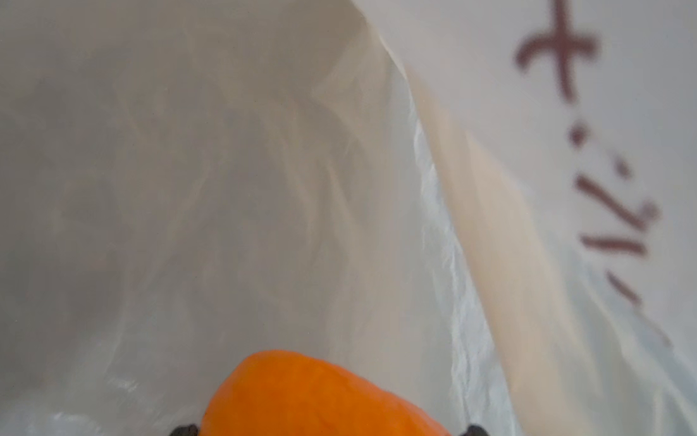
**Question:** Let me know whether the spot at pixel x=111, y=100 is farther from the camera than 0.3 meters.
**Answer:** no

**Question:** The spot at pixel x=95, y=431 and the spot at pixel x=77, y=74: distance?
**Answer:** Just about 0.110 meters.

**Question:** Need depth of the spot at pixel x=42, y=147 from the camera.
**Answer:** I'd estimate 0.130 meters.

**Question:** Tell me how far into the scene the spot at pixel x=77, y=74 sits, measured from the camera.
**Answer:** It's about 0.138 meters away.

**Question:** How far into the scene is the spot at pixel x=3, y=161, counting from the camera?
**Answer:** About 0.123 meters from the camera.

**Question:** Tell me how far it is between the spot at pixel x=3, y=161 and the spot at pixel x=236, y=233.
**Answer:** Roughly 0.078 meters in a straight line.

